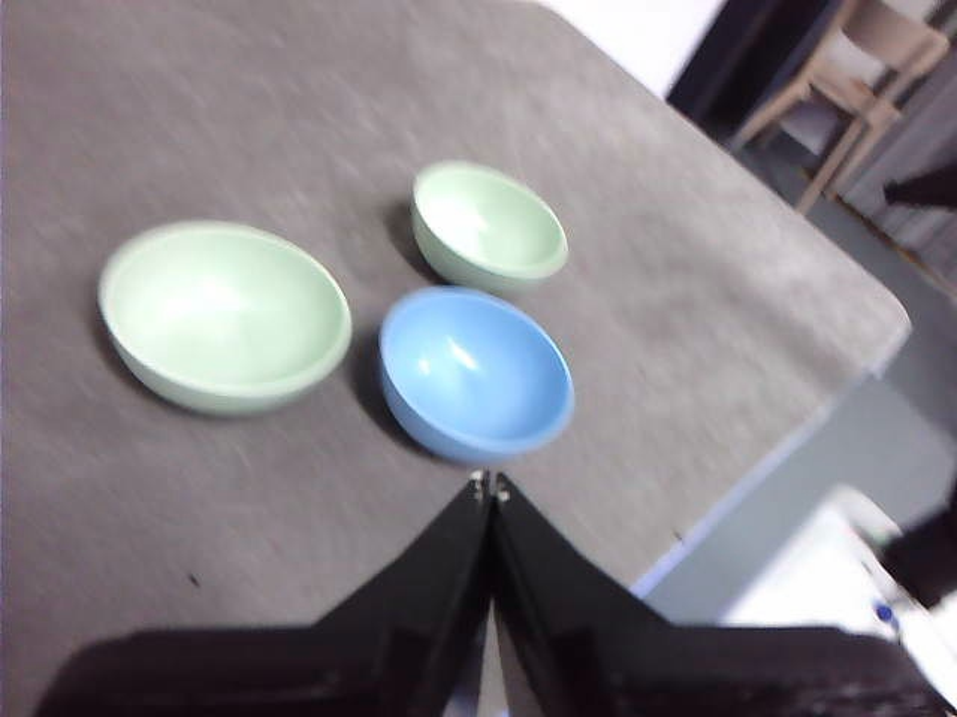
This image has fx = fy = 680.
Q: How far must you still advance to be level with the blue bowl @ (476, 381) in meters?
A: 0.353 m.
Q: How far must you still advance to be level with the green bowl @ (225, 317) in meters?
A: 0.318 m.
Q: Lateral offset, tool tip to the blue bowl @ (476, 381) in meters?
A: 0.010 m left.
Q: How far across, left or right, is the green bowl @ (225, 317) from the jaws in meters?
A: 0.175 m left.
